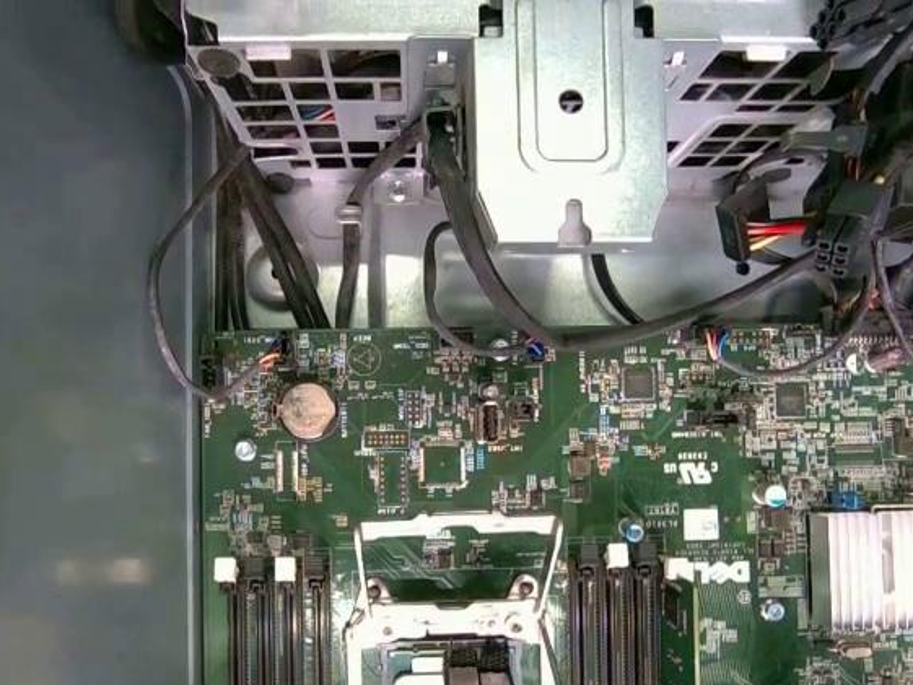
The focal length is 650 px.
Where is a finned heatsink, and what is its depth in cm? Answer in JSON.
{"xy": [876, 562], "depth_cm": 22.9}
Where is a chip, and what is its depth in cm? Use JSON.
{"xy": [638, 378], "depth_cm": 24.1}
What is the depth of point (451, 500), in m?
0.238
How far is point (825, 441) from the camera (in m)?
0.242
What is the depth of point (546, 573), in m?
0.234
